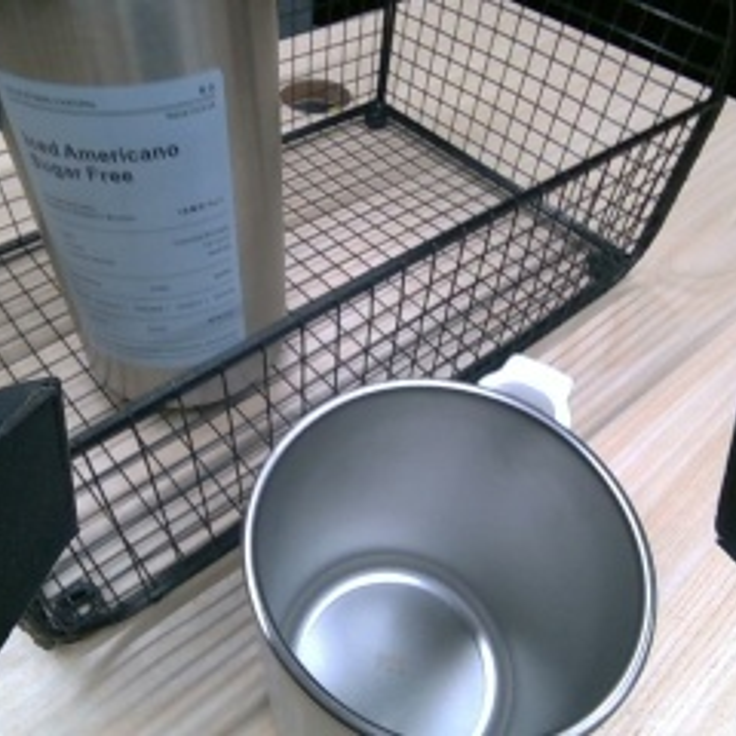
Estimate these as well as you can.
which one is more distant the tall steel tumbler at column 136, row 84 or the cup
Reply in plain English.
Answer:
Of the tall steel tumbler at column 136, row 84 and the cup, the one sitting further away is the cup.
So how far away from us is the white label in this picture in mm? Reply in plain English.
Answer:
Along the camera's viewing axis, the white label is 177mm out.
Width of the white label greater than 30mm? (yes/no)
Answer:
yes
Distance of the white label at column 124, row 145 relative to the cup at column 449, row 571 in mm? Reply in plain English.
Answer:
The Euclidean distance from the cup at column 449, row 571 to the white label at column 124, row 145 measures 167mm.
